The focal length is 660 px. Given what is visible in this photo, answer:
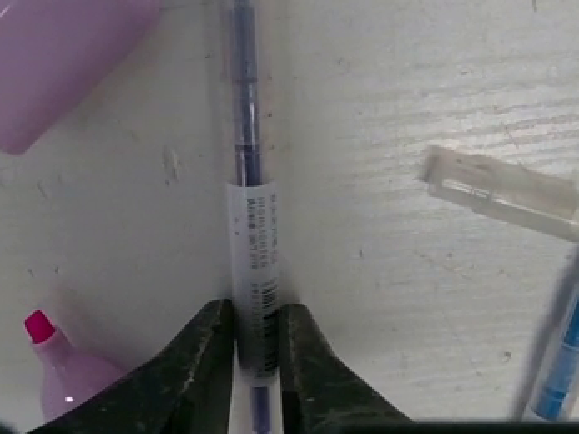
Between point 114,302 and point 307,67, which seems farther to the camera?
point 114,302

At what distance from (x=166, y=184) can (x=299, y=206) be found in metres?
0.03

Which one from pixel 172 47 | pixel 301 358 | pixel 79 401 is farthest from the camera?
pixel 79 401

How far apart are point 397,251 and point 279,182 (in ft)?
0.10

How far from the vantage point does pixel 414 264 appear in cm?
14.5

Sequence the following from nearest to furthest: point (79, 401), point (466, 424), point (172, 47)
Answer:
point (466, 424) < point (172, 47) < point (79, 401)

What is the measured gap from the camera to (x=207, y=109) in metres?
0.13

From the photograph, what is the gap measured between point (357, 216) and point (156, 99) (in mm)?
48

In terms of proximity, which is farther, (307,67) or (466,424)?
(307,67)

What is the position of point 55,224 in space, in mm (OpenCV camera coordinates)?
(-50, 2, 140)

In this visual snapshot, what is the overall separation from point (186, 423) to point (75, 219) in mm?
72

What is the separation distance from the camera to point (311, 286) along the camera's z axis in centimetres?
14.6

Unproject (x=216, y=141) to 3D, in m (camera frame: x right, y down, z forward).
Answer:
(-0.015, -0.015, 0.133)

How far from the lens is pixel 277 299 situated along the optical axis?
0.485 ft

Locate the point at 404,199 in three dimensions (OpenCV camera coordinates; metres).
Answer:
(0.024, -0.004, 0.138)

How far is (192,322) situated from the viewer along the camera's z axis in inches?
4.99

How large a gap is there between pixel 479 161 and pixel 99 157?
0.08 metres

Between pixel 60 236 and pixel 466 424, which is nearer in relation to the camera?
pixel 466 424

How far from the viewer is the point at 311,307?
14.9 centimetres

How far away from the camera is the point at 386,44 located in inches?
4.95

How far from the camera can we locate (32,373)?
155mm

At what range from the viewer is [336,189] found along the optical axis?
13.7 cm

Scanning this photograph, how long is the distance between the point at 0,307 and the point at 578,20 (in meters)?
0.14
